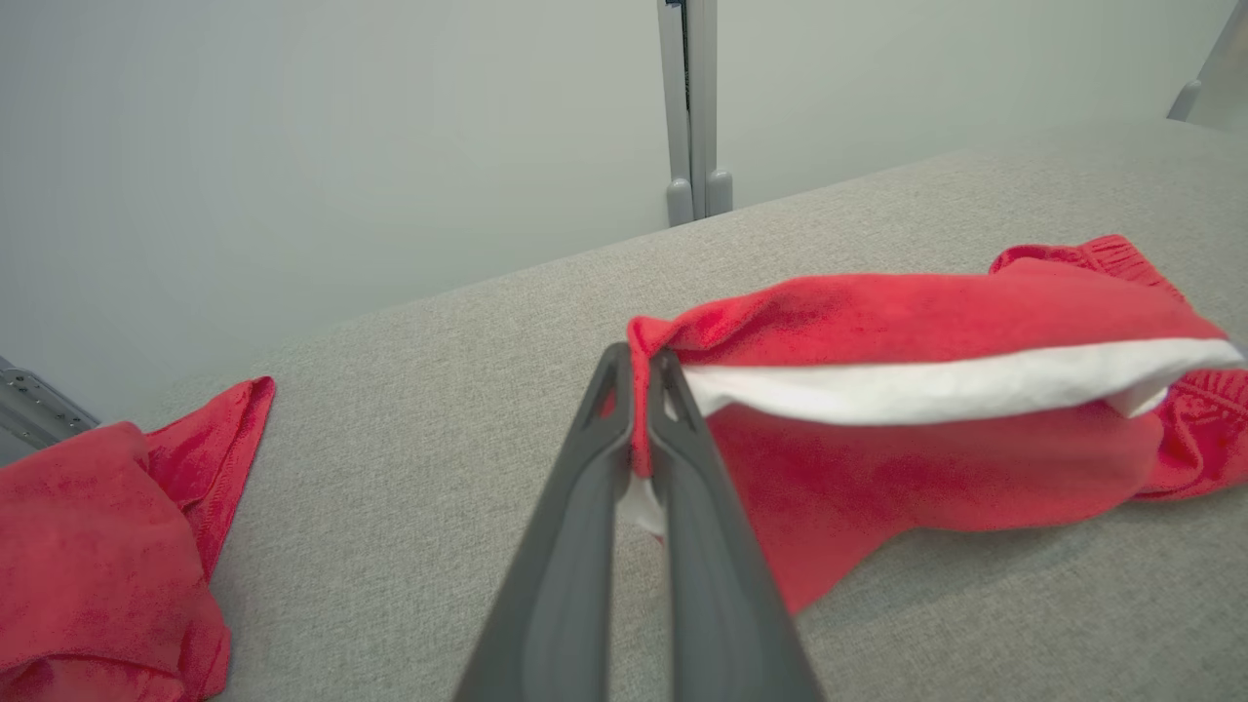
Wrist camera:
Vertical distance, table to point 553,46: 8.3 cm
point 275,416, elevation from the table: 0.0 cm
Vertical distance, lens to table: 20.2 cm
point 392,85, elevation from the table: 8.0 cm
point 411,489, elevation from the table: 0.0 cm
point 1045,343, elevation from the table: 11.6 cm
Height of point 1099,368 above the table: 11.2 cm
